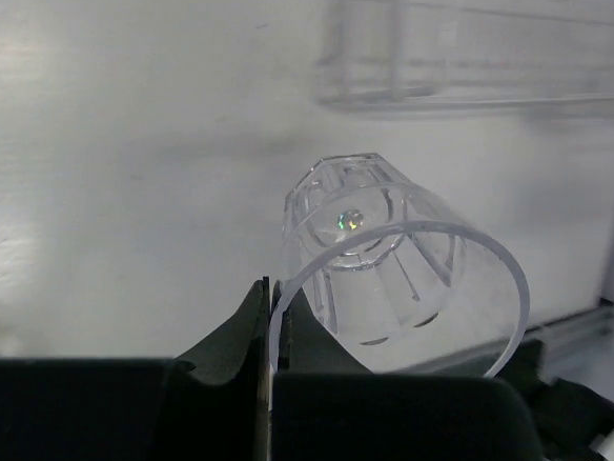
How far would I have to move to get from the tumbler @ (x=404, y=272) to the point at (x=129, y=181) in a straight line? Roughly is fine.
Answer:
About 21 cm
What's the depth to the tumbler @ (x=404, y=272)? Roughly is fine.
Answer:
About 16 cm
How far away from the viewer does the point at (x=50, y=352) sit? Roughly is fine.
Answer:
About 30 cm
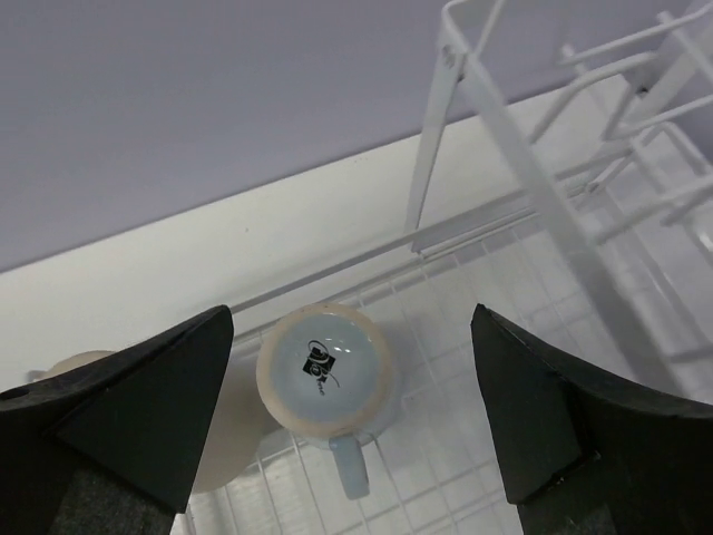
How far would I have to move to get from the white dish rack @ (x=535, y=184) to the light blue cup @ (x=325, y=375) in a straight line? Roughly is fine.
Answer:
About 14 cm
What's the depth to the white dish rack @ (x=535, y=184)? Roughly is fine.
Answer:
About 13 cm
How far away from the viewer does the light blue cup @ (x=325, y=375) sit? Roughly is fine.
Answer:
About 22 cm
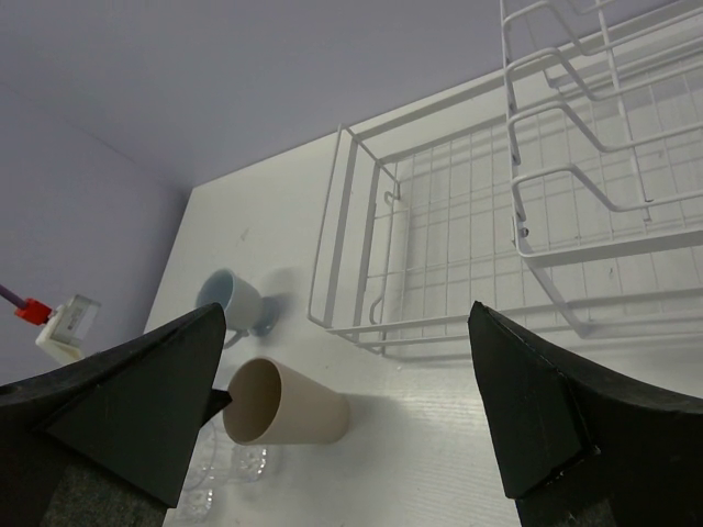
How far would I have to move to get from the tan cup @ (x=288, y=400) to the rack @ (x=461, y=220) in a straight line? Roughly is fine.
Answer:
About 29 cm
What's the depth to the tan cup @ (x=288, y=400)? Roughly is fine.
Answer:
About 42 cm
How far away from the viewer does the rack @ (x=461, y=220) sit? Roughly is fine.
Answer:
About 53 cm
